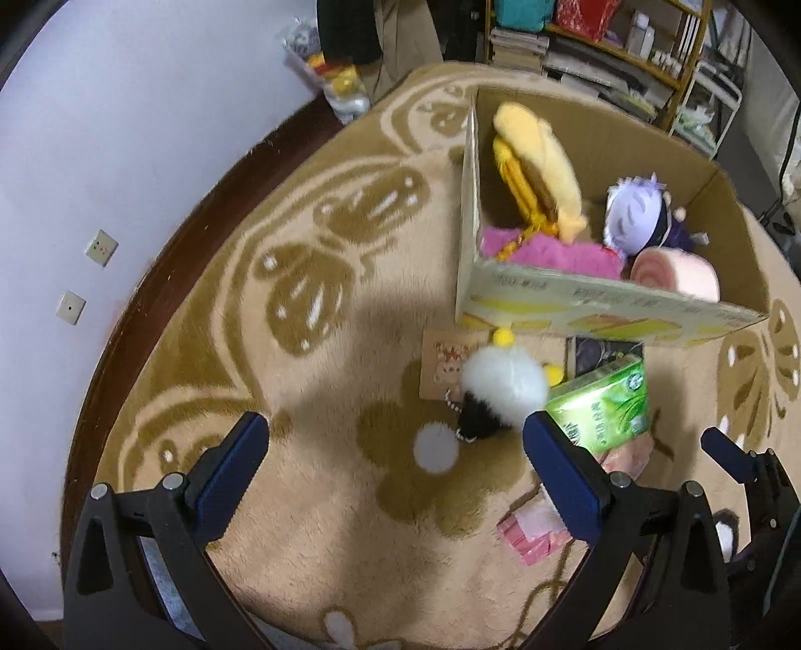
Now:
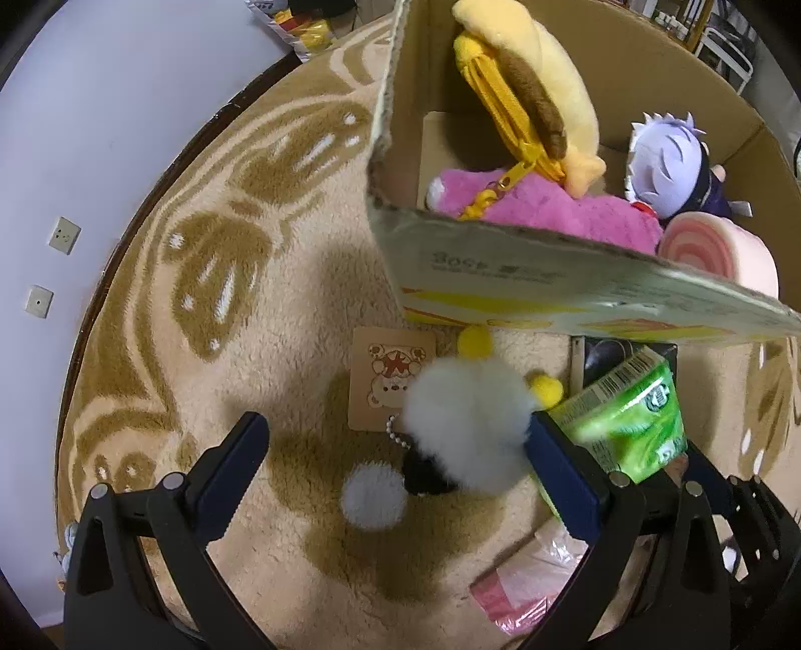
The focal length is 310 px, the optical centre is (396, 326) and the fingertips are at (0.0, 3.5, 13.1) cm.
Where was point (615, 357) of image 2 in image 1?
[597, 351]
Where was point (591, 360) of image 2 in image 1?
[580, 351]
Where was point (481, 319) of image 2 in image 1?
[508, 323]
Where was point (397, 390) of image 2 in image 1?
[452, 371]
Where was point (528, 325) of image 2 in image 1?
[537, 326]
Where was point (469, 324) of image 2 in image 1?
[499, 328]
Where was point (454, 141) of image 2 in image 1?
[485, 201]
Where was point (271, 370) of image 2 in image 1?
[362, 359]
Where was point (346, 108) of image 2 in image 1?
[406, 172]
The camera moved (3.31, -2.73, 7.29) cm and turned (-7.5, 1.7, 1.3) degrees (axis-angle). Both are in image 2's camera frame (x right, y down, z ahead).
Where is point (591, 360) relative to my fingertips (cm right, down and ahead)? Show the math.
In image 1: (580, 351)
Lens distortion: large, but it mostly cancels out here
Without the rotation = (580, 351) rotated by (7.5, -1.7, -1.3) degrees = (568, 306)
Shift in y = 306 − 360 = -54 px
Pixels from centre = 306 − 326 = -20 px
Depth = (focal length × move down − pixels from centre × move ahead) / shift = (310 × (-2.73) − (-20) × 7.29) / (-54) = (-846.3 − (-145.8)) / (-54) = -700.5 / (-54) = 13.0 cm
Right of the camera ≈ 9.7 cm
Down from the camera ≈ 1.7 cm
From the fingertips = (right, down, depth) − fingertips = (9.7, 1.7, 13.0) − (0.0, 3.5, 13.1) = (9.7, -1.8, -0.1) cm
Between the fingers? no
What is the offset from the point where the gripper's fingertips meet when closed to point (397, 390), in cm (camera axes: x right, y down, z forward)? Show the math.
In image 1: (452, 371)
Lens distortion: small
Without the rotation = (452, 371) rotated by (7.5, -1.7, -1.3) degrees = (443, 329)
Shift in y = 329 − 390 = -61 px
Pixels from centre = 329 − 326 = 3 px
Depth = (focal length × move down − pixels from centre × move ahead) / shift = (310 × (-2.73) − 3 × 7.29) / (-61) = (-846.3 − 21.87) / (-61) = -868.17 / (-61) = 14.2 cm
Right of the camera = (x − centre x) × depth / focal length = (397 − 396) × 14.2 / 310 = 0.0 cm
Down from the camera = (y − centre y) × depth / focal length = (390 − 326) × 14.2 / 310 = 2.9 cm
From the fingertips = (right, down, depth) − fingertips = (0.0, 2.9, 14.2) − (0.0, 3.5, 13.1) = (0.0, -0.6, 1.1) cm
Between the fingers? maybe
